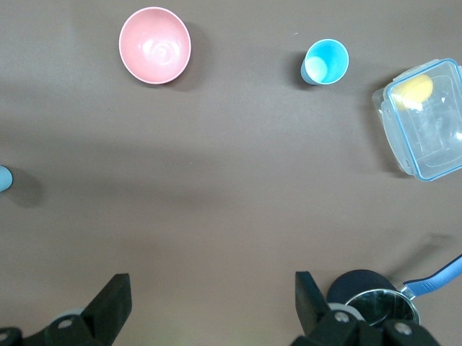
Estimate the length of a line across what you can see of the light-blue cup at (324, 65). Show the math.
Real span ≈ 8.1 cm
Opposite edges: (324, 39), (324, 84)
Span in the image = 84 − 39 = 45 px
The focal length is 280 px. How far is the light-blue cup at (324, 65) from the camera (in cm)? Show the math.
Distance from the camera = focal length × real span ÷ span in the image = 280 × 8.1 ÷ 45 = 50.4 cm
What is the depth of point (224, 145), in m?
0.593
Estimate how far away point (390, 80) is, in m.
0.561
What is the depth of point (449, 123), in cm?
53.5
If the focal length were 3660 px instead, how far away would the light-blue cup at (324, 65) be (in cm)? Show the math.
Distance from the camera = focal length × real span ÷ span in the image = 3660 × 8.1 ÷ 45 = 658.8 cm
